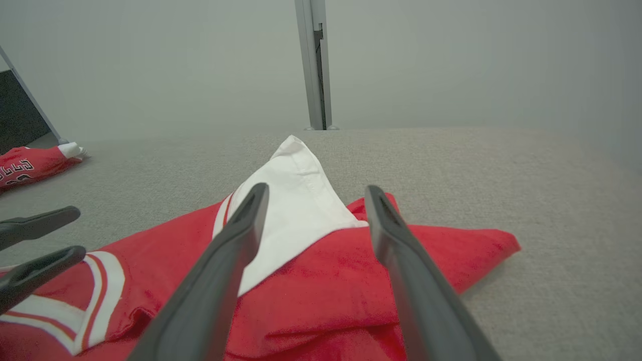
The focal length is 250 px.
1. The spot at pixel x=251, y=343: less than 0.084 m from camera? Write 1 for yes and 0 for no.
0
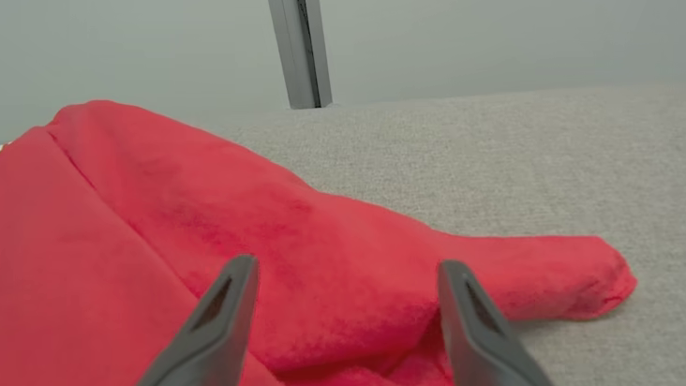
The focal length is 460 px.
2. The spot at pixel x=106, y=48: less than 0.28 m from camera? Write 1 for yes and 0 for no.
0
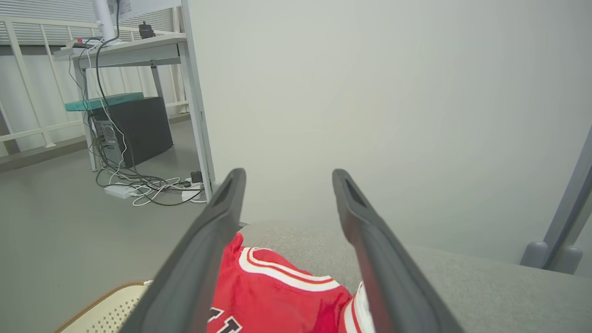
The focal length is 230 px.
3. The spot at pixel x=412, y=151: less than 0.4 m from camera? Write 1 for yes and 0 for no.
0
